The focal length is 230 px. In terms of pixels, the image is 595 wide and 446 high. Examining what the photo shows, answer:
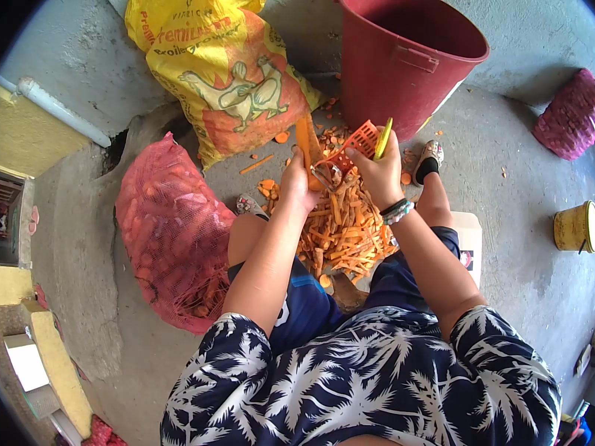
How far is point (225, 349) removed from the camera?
0.745 ft

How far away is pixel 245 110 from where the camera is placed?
2.151ft

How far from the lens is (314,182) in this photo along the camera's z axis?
0.359m

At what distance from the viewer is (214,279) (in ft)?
2.166

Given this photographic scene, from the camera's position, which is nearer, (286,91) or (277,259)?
(277,259)

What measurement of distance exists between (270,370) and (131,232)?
0.644 m

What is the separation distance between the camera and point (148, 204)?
594mm

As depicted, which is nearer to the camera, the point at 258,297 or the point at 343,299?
the point at 258,297

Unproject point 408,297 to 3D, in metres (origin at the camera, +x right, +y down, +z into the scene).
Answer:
(0.213, 0.145, 0.391)

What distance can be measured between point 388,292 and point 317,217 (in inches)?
16.00

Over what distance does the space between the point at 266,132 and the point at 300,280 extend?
0.576 m

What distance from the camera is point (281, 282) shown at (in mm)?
344

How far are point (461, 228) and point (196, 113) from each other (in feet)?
3.399

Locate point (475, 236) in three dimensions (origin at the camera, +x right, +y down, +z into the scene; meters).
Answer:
(0.681, 0.050, 0.684)

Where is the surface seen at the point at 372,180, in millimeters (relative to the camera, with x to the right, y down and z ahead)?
(103, -59, 301)

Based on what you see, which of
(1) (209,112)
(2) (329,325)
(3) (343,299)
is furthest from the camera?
(1) (209,112)

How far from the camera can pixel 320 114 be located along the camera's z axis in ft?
2.893

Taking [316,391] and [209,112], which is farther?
[209,112]

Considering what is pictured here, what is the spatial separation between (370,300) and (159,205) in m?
0.645

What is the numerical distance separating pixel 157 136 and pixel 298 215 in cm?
107.3

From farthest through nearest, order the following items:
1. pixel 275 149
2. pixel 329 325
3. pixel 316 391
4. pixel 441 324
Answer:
pixel 275 149 > pixel 329 325 > pixel 441 324 > pixel 316 391

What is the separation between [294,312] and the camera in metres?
0.359

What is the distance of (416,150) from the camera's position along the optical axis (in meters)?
0.829
